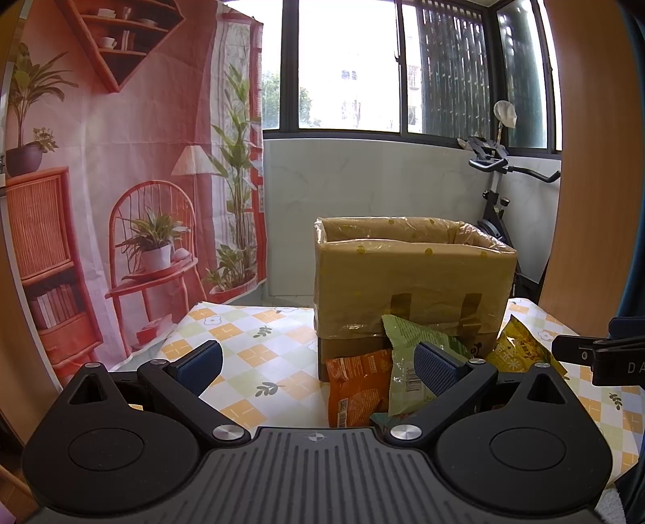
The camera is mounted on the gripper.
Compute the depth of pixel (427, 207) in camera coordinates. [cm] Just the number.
172.4
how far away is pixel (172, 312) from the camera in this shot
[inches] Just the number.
41.9
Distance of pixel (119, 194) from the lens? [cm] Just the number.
78.4
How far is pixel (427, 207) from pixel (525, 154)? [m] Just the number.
0.745
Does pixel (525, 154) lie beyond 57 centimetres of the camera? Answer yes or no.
Yes
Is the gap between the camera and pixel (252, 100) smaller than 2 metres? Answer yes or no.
Yes
